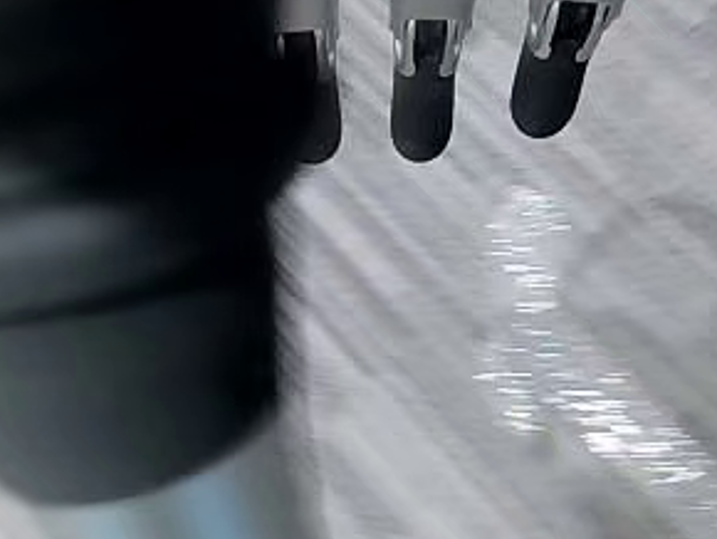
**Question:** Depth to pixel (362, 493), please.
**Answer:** ~648 mm

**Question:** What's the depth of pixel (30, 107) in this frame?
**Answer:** ~66 mm

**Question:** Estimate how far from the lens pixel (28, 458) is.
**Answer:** ~98 mm

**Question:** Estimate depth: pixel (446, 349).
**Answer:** ~651 mm

